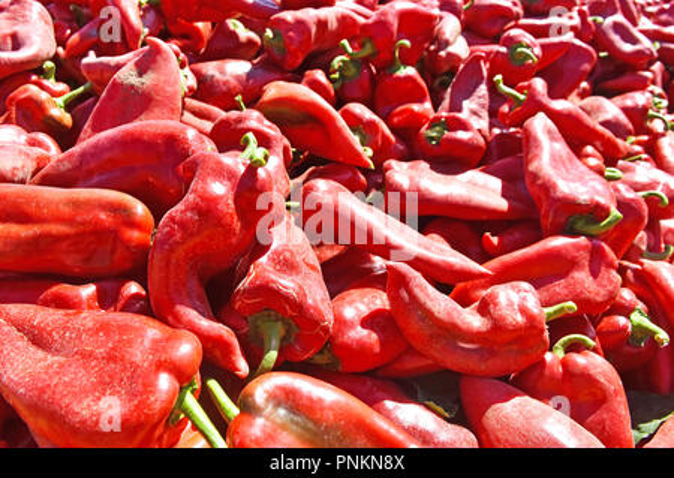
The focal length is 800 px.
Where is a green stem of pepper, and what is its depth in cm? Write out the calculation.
Position in the image: (196, 415)
Edges: (178, 393), (220, 447)
Apparent size = √((220 − 178)² + (447 − 393)²) = 68 px
Actual size ≈ 3.6 cm
Distance = focal length × actual size ÷ apparent size = 800 × 3.6 ÷ 68 = 42.4 cm
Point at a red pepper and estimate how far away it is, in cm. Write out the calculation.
Position in the image: (199, 247)
Edges: (208, 358), (247, 137)
Apparent size = √((247 − 208)² + (358 − 137)²) = 224 px
Actual size ≈ 12.9 cm
Distance = focal length × actual size ÷ apparent size = 800 × 12.9 ÷ 224 = 46.1 cm
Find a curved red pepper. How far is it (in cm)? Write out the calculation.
Position in the image: (581, 390)
Edges: (542, 358), (632, 439)
Apparent size = √((632 − 542)² + (439 − 358)²) = 121 px
Actual size ≈ 7.4 cm
Distance = focal length × actual size ÷ apparent size = 800 × 7.4 ÷ 121 = 48.9 cm
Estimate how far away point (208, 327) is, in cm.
45.5
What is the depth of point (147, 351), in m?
0.422
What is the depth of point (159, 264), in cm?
45.9
